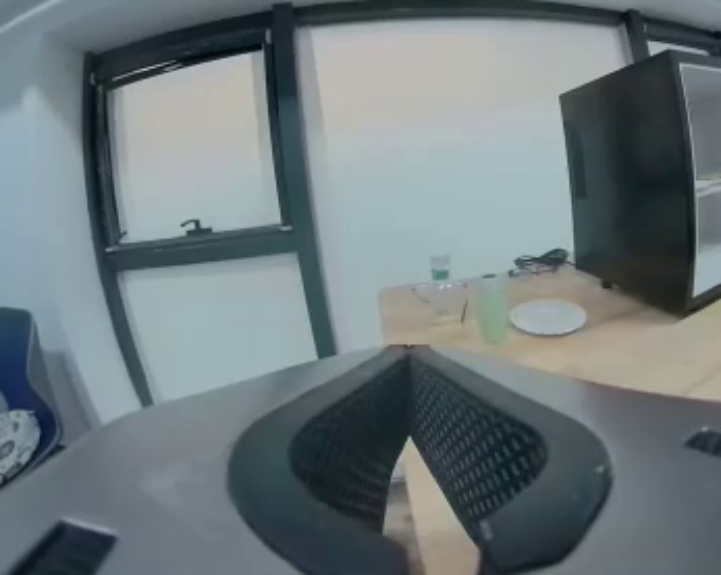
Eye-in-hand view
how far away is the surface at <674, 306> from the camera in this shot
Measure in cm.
43.0 cm
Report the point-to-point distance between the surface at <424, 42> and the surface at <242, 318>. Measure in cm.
132.9 cm
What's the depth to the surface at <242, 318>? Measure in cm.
127.7 cm
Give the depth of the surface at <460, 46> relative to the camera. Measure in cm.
95.3 cm
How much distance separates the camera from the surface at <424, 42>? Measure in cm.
95.4 cm
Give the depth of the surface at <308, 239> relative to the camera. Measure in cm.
113.2 cm
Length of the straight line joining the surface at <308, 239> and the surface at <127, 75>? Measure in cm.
104.1 cm
